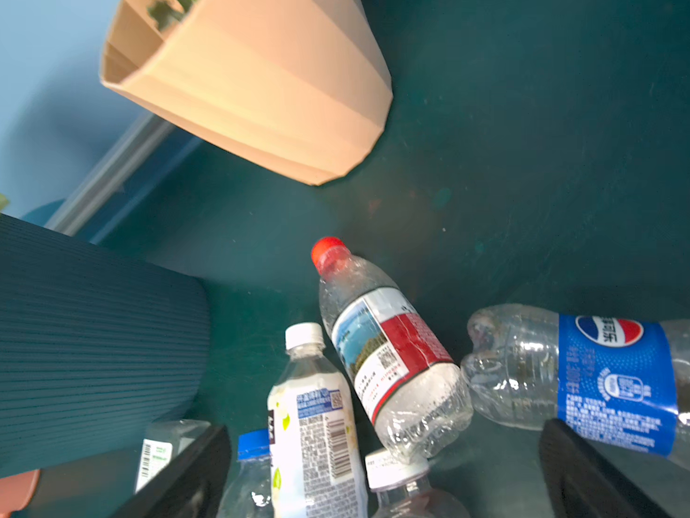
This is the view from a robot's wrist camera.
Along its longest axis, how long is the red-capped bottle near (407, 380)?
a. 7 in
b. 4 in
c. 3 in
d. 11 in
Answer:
a. 7 in
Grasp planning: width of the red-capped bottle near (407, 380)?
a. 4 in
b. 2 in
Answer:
b. 2 in
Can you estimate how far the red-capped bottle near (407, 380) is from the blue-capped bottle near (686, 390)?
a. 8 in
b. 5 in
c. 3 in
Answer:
b. 5 in
